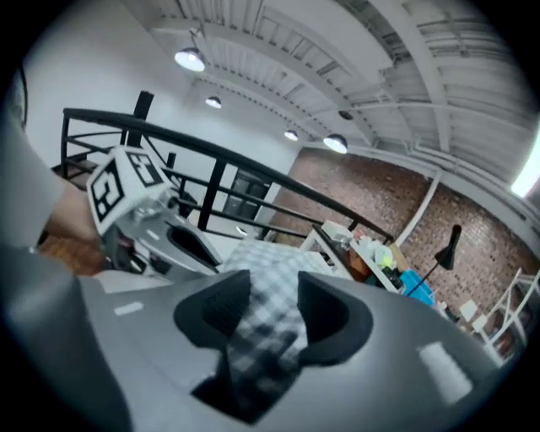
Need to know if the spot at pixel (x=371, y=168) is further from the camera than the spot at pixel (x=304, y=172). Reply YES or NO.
NO
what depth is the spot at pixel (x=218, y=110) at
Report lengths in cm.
~422 cm
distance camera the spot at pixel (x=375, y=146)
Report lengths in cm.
~259 cm
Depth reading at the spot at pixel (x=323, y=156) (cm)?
~447 cm
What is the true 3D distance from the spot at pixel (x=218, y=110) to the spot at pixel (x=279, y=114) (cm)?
~265 cm
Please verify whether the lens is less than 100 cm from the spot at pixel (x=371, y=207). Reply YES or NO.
NO
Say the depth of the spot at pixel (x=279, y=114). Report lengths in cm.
~485 cm
